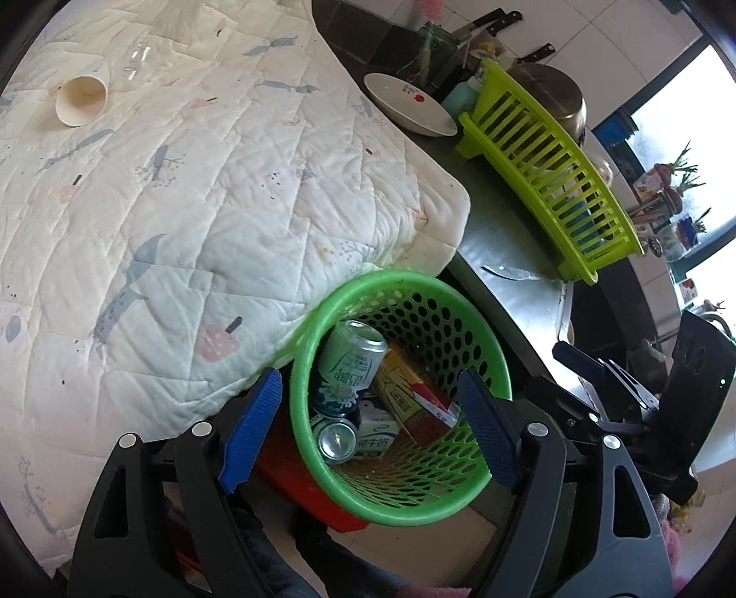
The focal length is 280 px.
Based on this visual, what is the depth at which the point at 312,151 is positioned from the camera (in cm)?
26.4

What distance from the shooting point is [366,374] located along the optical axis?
30.6cm

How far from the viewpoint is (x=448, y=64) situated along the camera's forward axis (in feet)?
1.547

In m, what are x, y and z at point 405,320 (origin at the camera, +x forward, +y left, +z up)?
(0.385, -0.048, -0.031)

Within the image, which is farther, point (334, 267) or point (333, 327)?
point (333, 327)

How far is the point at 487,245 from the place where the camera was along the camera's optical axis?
362 mm

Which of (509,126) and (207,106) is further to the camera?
(509,126)

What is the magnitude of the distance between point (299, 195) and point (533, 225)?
462 mm

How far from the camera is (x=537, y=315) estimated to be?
0.362 m

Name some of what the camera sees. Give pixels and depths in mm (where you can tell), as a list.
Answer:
- yellow-red drink pack [409, 395]: 331 mm
- lime dish rack [552, 170]: 360 mm
- white plate [409, 103]: 438 mm
- white quilt [230, 184]: 207 mm
- paper cup [82, 100]
- clear plastic cup [135, 60]

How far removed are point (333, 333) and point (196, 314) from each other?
0.546 feet

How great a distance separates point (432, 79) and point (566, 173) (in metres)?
0.395

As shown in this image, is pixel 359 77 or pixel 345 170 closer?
pixel 345 170

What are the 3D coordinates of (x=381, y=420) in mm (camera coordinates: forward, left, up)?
(347, -14, -161)

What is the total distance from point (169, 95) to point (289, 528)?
1.121 m

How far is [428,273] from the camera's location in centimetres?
32.7

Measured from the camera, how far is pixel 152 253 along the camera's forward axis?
0.157m

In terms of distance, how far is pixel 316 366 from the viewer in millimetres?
320
